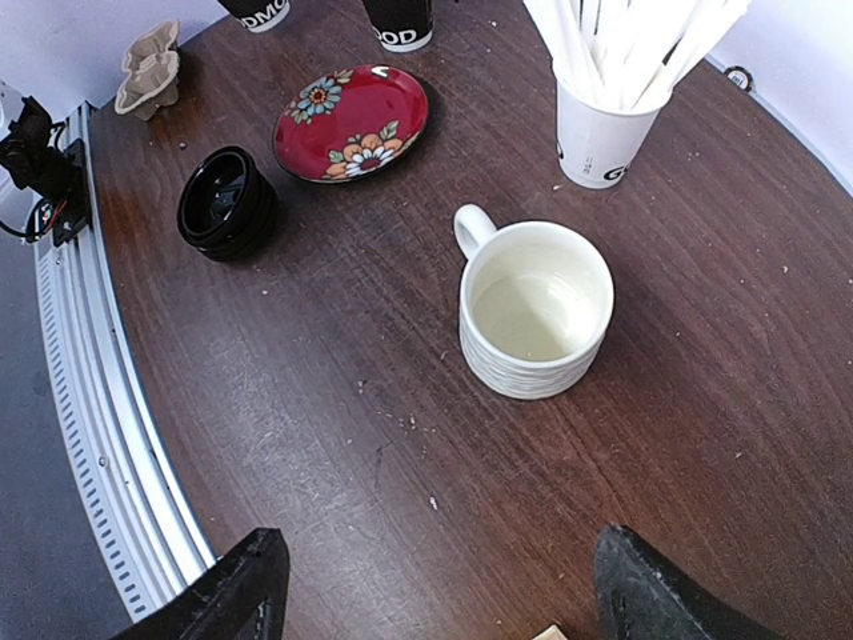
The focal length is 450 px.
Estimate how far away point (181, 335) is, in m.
0.373
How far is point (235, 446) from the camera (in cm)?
33.3
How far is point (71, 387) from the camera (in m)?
0.372
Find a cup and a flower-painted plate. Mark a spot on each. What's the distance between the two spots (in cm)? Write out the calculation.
Cup: at (537, 286), depth ≈ 30.8 cm
Flower-painted plate: at (356, 119), depth ≈ 41.8 cm
Gap across the image ≈ 23.0 cm
Depth gap = 41.8 − 30.8 = 11.0 cm
Total distance = √(gap across the image² + depth gap²) = √(23.0² + 11.0²) = 25.5 cm
